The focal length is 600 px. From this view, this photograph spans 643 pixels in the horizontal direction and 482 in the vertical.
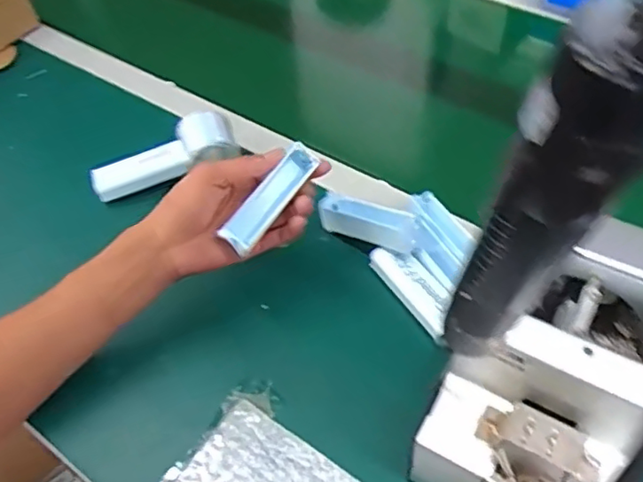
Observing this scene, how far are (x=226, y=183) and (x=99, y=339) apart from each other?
0.162 m

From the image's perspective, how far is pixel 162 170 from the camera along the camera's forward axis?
2.045 feet

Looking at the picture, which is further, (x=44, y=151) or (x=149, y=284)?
(x=44, y=151)

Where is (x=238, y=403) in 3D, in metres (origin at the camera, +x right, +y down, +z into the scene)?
(-0.067, 0.131, 0.482)

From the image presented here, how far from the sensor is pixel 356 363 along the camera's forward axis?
0.509 m

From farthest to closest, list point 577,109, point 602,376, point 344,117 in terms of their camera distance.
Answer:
point 344,117 > point 602,376 > point 577,109

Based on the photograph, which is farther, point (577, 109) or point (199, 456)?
point (199, 456)

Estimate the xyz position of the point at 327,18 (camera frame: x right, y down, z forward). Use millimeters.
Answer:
(15, -552, 1480)

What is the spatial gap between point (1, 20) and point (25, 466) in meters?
0.713

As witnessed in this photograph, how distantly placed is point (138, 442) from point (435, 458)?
0.777 ft

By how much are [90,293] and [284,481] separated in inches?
8.15

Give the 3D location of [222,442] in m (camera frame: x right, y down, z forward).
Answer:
(-0.076, 0.155, 0.459)

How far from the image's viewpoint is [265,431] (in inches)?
18.24

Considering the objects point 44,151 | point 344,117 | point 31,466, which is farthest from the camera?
point 344,117

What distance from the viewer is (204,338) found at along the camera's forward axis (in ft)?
1.738

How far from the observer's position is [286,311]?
0.540 meters

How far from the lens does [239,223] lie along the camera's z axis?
48.8cm

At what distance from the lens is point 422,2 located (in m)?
1.420

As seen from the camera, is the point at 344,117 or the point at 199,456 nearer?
the point at 199,456

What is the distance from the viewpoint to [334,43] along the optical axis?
5.015 ft

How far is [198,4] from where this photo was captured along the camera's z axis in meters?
1.171

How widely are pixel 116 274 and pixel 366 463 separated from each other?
24.3cm

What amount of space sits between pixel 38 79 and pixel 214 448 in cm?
57.0
